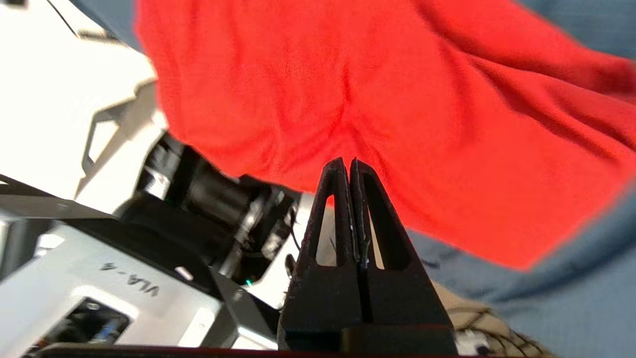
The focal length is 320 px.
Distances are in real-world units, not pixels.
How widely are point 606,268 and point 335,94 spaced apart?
0.23 meters

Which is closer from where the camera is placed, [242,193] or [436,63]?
[436,63]

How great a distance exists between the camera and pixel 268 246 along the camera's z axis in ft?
2.57

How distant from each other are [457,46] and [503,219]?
0.339ft

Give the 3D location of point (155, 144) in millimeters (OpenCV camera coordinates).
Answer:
(-340, -69, 655)

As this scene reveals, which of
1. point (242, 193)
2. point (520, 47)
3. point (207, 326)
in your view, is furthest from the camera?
point (242, 193)

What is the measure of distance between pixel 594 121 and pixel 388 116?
0.341 ft

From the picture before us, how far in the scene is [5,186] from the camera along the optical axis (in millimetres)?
354

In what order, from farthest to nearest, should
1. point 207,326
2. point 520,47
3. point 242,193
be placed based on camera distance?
point 242,193
point 207,326
point 520,47

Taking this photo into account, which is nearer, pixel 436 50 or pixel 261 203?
pixel 436 50

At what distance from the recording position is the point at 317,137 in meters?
0.19

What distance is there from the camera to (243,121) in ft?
0.61

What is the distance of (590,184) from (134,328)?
1.236ft

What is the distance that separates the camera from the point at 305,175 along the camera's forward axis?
0.642ft

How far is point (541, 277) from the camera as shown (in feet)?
0.82

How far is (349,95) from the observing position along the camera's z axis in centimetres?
17.6

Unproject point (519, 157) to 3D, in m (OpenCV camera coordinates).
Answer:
(0.107, -0.011, 0.169)

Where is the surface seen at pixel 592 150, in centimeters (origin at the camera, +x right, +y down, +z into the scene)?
(14.3, -1.4, 16.5)

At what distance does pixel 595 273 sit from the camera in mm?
232

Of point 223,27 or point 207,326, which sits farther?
point 207,326

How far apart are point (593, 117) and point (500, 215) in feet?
0.22

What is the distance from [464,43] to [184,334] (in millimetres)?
357

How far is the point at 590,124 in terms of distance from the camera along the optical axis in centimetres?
16.3
